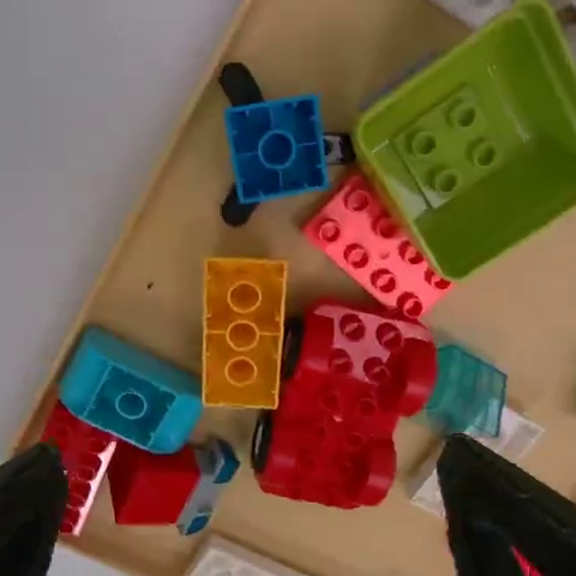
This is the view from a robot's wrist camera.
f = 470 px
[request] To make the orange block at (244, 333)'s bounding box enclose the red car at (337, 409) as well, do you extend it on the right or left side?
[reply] right
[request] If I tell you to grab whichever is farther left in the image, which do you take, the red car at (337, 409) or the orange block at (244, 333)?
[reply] the orange block
